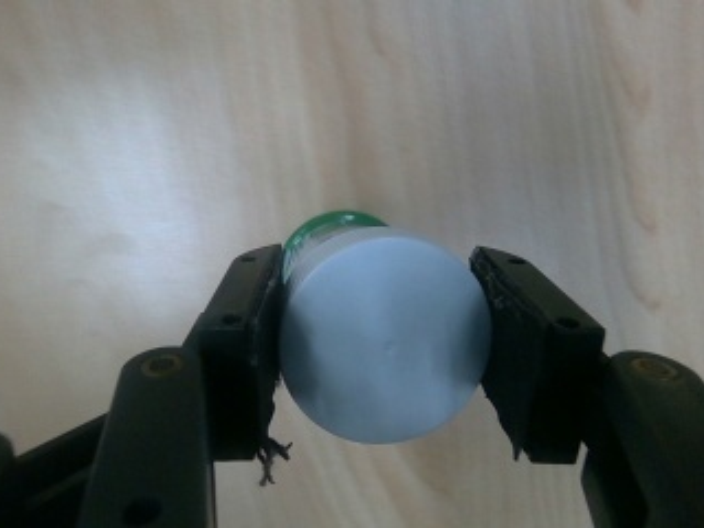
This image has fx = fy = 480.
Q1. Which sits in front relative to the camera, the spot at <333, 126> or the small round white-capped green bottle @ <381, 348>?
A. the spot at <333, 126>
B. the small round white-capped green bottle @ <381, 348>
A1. B.

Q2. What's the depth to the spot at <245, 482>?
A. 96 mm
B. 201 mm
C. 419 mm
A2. B.

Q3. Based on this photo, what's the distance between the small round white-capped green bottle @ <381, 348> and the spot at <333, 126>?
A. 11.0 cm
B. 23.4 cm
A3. A.

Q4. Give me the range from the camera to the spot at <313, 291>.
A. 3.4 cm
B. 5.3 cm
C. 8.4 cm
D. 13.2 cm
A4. C.

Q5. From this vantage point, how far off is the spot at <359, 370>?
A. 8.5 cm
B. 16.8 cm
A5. A.

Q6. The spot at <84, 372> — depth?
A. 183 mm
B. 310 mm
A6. A.

